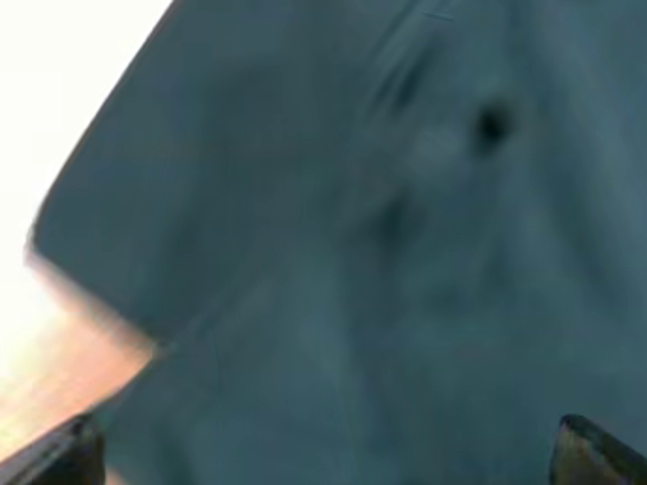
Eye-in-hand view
From the camera, how far is the spot at <273, 463>? -> about 17.1 cm
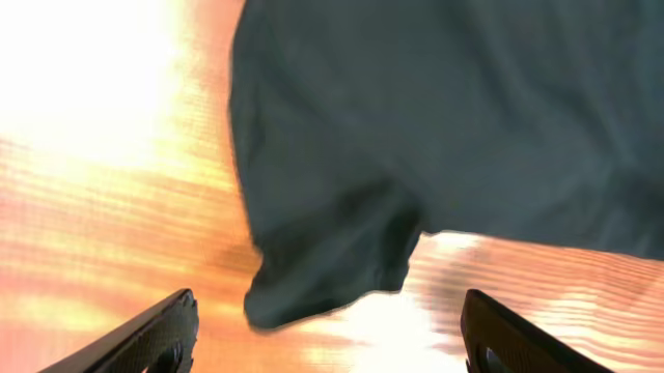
From the camera, how far is the spot at <91, 246>? -> about 22.3 cm
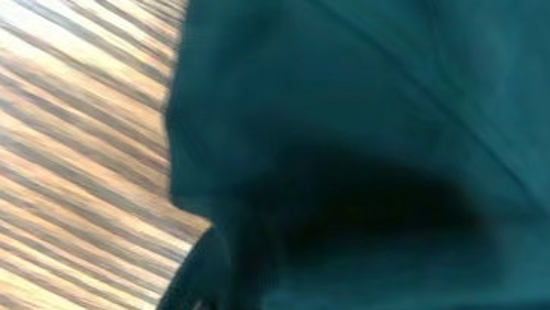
From the camera, how far is the spot at <160, 234>? -> about 15.2 cm
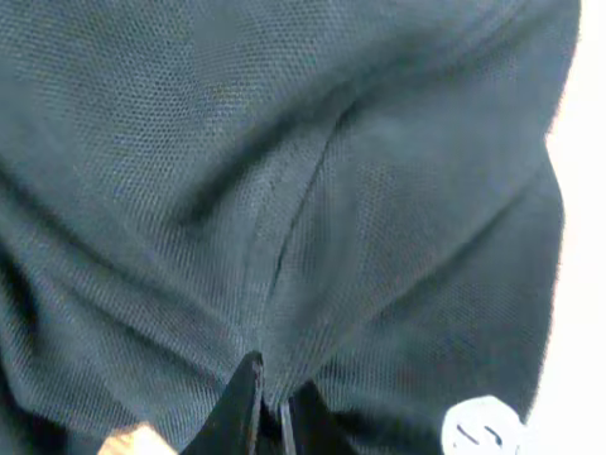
From the camera, how far is the spot at <599, 253>? -> about 12.0 cm
